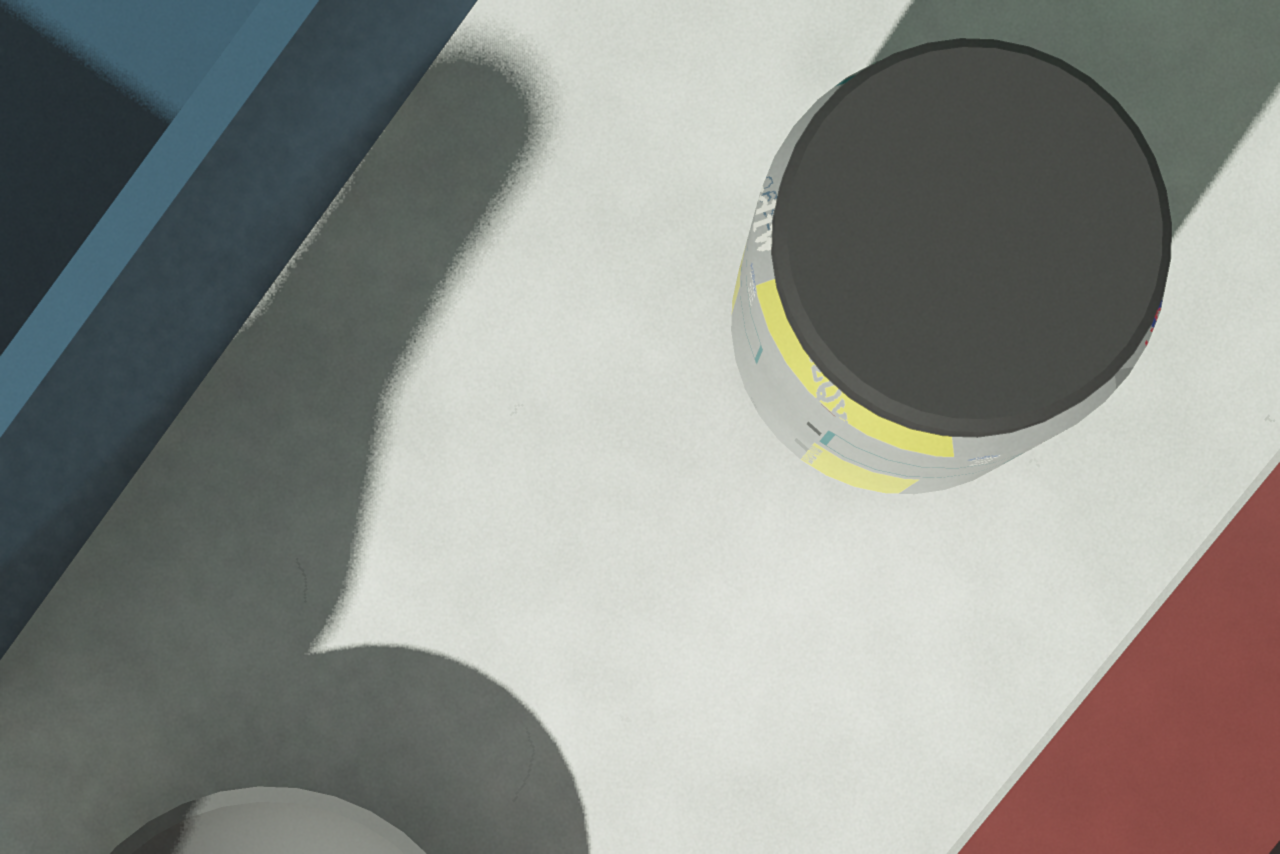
what is distance between the jar located at 949,265 and the spot at 32,485
A rough figure will do.
=> 17 centimeters
Could you tell me how far apart the spot at 1029,15 and the spot at 148,5 really are? A rough figure will do.
=> 19 centimeters
Okay, the jar located at 949,265 versus the spot at 851,826: which one's closer to the camera?
=> the jar located at 949,265
Can you estimate how far the spot at 582,842 is from the spot at 783,217? A rough figure will do.
=> 17 centimeters
Find the depth of the spot at 582,842. A rough figure will do.
=> 58 centimeters
how much farther is the spot at 148,5 compared to the spot at 783,217
A rough figure will do.
=> 13 centimeters
